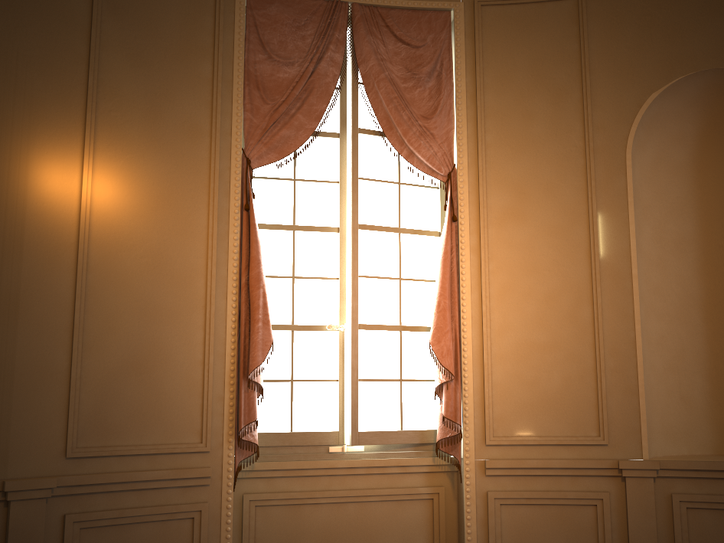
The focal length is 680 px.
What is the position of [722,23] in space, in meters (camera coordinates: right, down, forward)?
(2.12, -1.46, 3.95)

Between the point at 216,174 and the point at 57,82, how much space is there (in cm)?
89

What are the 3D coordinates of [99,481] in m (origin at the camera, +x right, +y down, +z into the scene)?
(-1.28, 1.02, 3.35)

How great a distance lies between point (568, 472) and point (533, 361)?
0.66m

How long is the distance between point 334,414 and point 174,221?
1.45 m

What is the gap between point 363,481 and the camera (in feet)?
13.2

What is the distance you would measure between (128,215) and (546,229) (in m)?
2.39

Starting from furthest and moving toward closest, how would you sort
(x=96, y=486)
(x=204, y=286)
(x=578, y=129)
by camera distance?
(x=578, y=129), (x=204, y=286), (x=96, y=486)

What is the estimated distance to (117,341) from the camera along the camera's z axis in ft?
11.6

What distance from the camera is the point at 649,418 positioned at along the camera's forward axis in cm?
383

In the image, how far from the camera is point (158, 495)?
351cm

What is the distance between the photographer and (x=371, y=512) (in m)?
4.00

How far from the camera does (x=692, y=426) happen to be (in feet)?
13.1

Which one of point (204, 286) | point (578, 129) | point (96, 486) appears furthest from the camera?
point (578, 129)

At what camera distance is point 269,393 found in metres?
4.05

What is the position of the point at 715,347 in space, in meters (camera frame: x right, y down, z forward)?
(2.18, 0.47, 4.05)

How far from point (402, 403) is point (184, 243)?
1582mm

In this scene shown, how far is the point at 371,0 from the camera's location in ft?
14.5

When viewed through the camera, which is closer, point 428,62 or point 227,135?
point 227,135

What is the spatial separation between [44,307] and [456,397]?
222 cm

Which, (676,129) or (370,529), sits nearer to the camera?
(370,529)

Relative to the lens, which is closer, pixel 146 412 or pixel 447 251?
pixel 146 412

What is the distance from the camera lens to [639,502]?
362 cm
